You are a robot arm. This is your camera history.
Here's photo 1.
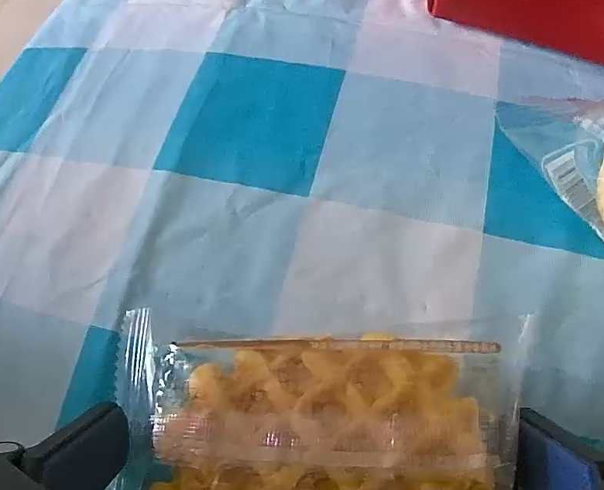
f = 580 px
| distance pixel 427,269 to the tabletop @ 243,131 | 3.1 inches |
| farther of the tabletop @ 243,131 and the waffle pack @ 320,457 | the tabletop |
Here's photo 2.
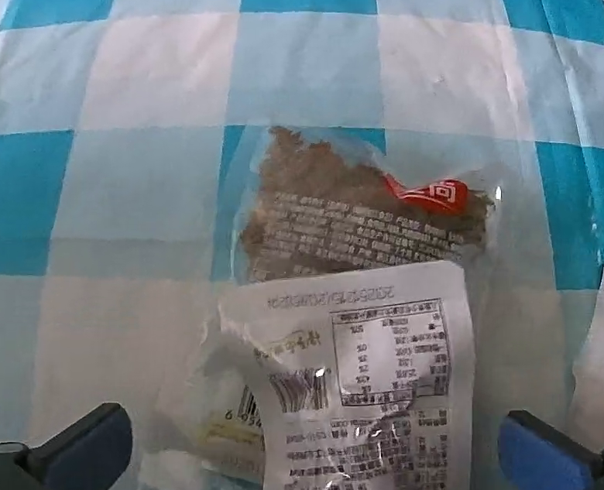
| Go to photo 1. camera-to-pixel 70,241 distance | 7.2 inches |
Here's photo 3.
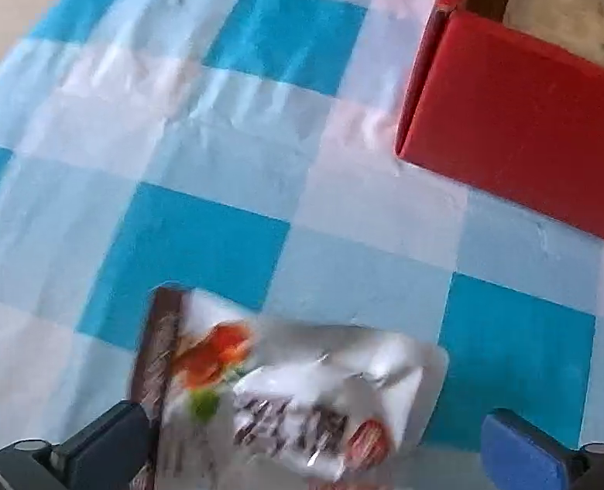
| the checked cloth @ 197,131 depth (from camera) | 8.1 inches |
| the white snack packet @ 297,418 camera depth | 5.6 inches |
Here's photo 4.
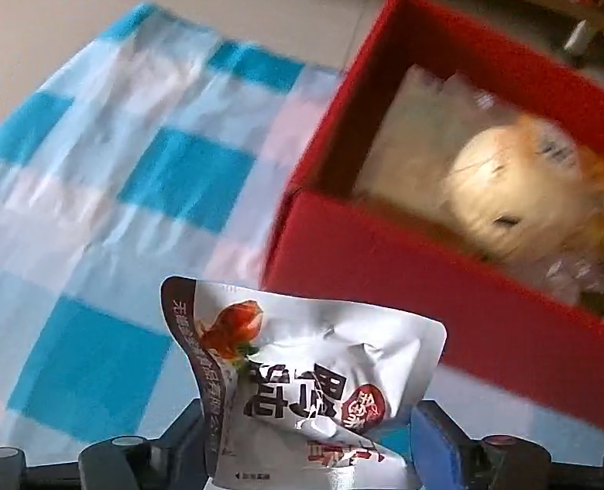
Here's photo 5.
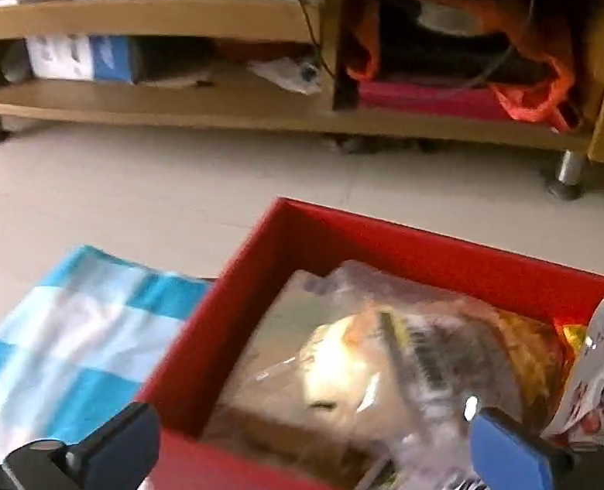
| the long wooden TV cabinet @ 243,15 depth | 29.5 inches |
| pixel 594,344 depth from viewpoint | 10.4 inches |
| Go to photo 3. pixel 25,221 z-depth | 7.5 inches |
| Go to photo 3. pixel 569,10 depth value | 7.4 inches |
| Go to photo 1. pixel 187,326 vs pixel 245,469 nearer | pixel 245,469 |
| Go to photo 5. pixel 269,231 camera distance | 13.4 inches |
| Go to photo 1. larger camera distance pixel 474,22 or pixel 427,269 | pixel 474,22 |
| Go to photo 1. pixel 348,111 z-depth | 7.8 inches |
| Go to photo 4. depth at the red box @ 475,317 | 8.7 inches |
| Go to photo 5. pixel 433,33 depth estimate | 32.9 inches |
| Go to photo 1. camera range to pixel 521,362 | 6.0 inches |
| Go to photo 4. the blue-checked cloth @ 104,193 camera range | 10.8 inches |
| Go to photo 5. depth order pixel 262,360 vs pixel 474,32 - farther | pixel 474,32 |
